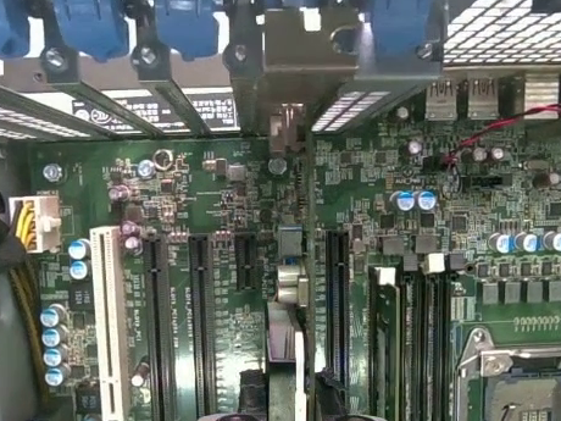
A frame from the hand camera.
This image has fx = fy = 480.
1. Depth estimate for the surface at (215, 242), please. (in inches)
Depth: 9 in.
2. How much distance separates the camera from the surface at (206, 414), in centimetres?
22 cm, roughly.
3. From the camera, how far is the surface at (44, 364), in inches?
It's 8 in away.
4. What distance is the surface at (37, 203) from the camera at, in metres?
Approximately 0.19 m.
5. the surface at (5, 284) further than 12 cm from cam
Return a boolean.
True
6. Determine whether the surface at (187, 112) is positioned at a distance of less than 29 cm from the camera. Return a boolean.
True
